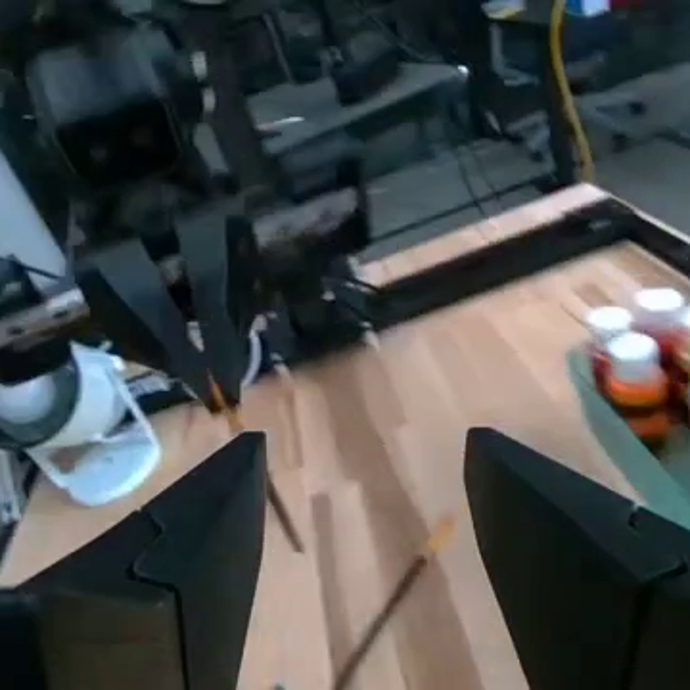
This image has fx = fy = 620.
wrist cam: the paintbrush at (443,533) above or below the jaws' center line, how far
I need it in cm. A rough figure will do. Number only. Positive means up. -23
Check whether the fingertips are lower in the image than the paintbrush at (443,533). no
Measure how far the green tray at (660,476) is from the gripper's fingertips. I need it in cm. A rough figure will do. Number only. 32
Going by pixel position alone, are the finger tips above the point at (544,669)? yes
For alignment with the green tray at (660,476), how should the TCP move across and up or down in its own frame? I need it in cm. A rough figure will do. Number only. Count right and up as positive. (19, -14)
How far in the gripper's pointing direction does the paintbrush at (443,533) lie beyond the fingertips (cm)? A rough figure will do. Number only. 28
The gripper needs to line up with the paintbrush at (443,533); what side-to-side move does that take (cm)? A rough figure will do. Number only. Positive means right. 8
